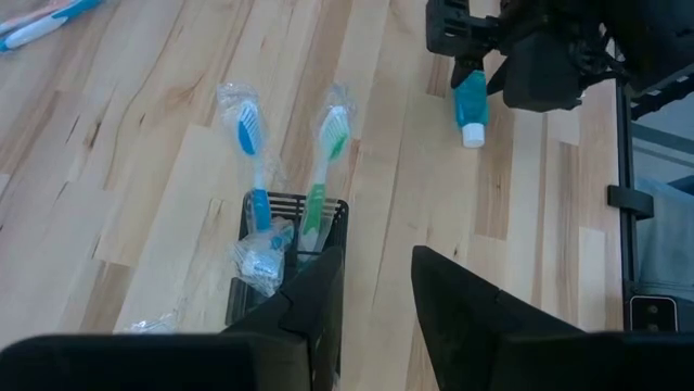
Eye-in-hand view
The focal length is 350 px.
Question: If the arm picks up objects in order from the left of the image to the right, which does it grab first, the teal tube seen at (471, 91) or the toothbrush seen at (49, 23)?
Answer: the toothbrush

Question: Which of the white cap seen at (473, 129) or the toothbrush seen at (49, 23) survives longer if the picture is cropped upward from its bottom?
Answer: the toothbrush

Question: Using pixel coordinates with the origin at the top-left corner, does the toothbrush seen at (49, 23) have a larger x value than the teal tube seen at (471, 91)?
Answer: no

Question: To drag a selection box from the center of the toothbrush seen at (49, 23) to the center of the white cap seen at (473, 129) in top-origin pixel coordinates, would the y displacement be positive or negative?
Answer: positive

